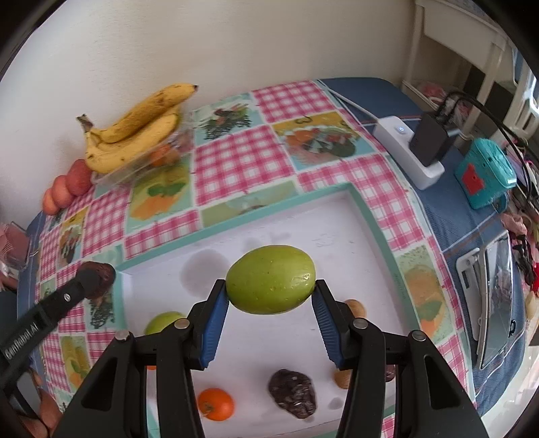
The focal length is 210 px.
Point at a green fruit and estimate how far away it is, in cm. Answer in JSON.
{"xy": [271, 279], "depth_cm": 10.3}
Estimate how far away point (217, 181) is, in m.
0.252
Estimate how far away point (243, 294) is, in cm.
10.6
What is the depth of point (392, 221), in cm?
20.6
